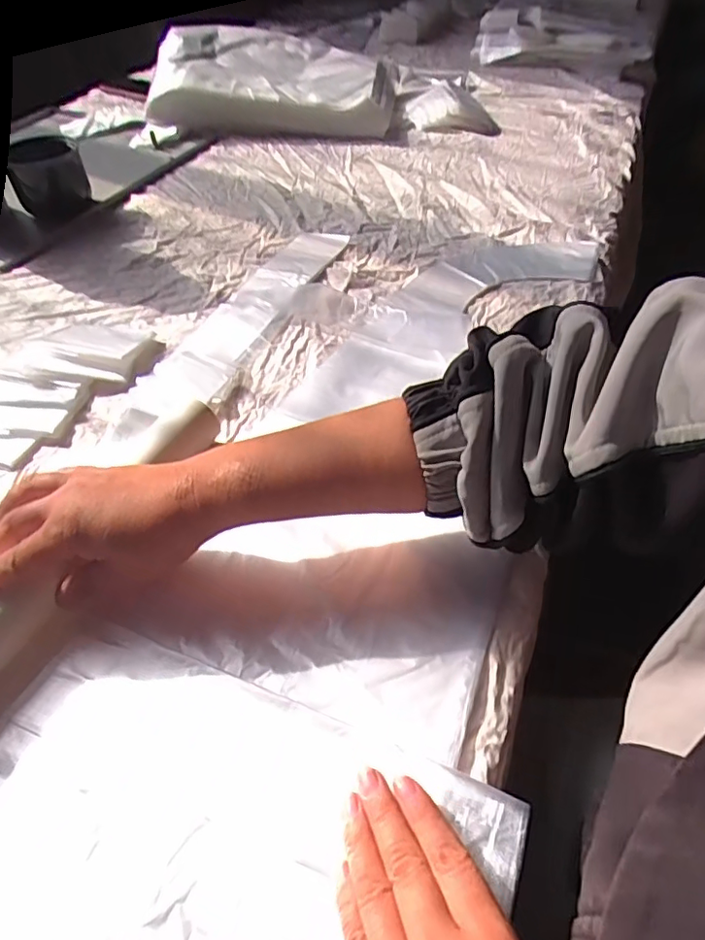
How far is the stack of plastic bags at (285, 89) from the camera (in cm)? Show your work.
Opposite edges: (151, 81), (394, 89)
True span ≈ 40.0 cm
Apparent span = √((394 - 151)² + (89 - 81)²) = 243 px
Focal length ≈ 560 px
Depth = focal length × true span / apparent span = 560 × 40.0 / 243 = 92.2 cm
